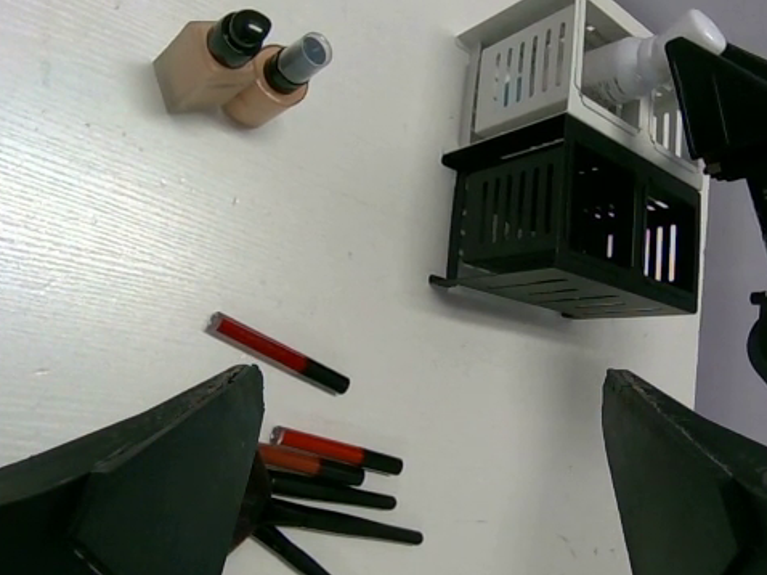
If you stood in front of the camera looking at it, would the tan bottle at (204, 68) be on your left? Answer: no
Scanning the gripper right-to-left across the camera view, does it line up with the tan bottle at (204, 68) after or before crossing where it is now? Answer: after
